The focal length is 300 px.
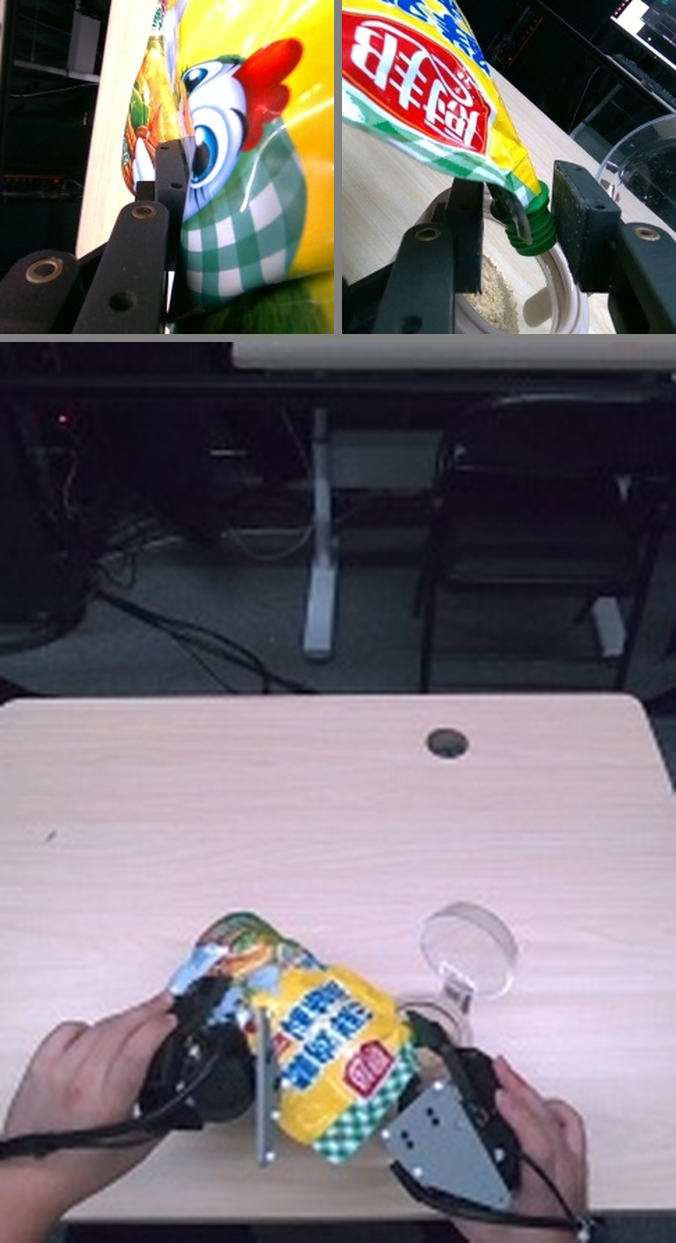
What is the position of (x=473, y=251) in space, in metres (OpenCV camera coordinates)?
(-0.009, 0.021, 0.076)

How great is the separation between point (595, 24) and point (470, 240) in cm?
177.3

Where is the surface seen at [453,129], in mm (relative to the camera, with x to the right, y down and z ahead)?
(-11, -8, 62)

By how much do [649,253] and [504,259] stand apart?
0.663ft

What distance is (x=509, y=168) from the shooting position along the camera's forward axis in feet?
0.25

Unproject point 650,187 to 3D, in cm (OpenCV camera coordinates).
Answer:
(7.0, 1.0, 15.4)

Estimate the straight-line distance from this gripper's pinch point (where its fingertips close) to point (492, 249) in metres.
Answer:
0.16

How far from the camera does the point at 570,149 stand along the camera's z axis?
1.814 feet

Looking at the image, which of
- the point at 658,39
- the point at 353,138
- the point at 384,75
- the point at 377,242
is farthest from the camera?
the point at 658,39

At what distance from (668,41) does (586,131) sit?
0.59 m

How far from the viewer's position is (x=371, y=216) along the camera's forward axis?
0.21 m

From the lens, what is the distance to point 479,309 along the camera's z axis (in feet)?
0.45

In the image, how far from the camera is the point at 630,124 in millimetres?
1880

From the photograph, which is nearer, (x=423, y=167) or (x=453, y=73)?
(x=453, y=73)

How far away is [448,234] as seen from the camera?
2.75 inches

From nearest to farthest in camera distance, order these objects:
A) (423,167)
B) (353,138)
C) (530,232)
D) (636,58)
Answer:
(530,232) < (353,138) < (423,167) < (636,58)

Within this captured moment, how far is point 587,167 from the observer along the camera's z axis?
0.54 m

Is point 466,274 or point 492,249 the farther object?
point 492,249

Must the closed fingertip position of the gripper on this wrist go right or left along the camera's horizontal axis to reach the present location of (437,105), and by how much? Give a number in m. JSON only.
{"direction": "left", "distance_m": 0.017}

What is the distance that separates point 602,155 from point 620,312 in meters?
1.74

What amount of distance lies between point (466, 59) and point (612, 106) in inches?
70.59

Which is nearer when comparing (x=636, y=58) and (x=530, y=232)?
(x=530, y=232)

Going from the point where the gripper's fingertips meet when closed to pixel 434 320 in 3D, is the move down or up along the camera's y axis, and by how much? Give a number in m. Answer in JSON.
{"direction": "down", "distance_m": 0.018}

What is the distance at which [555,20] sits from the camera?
120.1 cm

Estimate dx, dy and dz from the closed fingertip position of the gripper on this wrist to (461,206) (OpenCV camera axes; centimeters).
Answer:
(-1.6, 0.5, -2.8)

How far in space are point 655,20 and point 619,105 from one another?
45.8 cm

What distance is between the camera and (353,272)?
0.17 m
